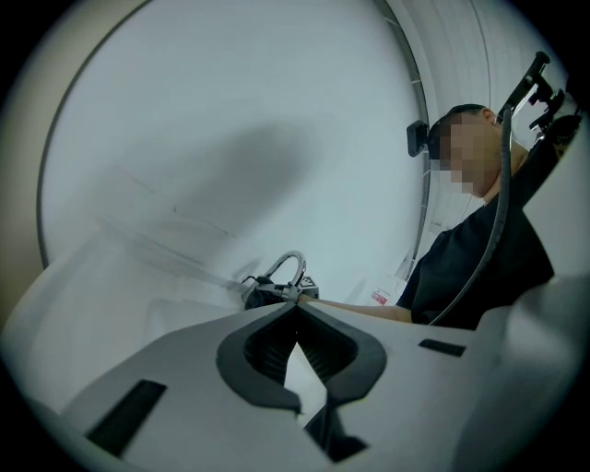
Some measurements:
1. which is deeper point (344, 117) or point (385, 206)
point (385, 206)
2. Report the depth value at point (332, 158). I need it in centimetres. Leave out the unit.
50.4
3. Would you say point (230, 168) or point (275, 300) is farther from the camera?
point (275, 300)
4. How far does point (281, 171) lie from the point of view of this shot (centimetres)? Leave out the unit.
41.7
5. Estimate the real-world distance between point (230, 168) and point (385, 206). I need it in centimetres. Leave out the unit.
107.6
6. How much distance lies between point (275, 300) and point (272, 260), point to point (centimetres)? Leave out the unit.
16.9
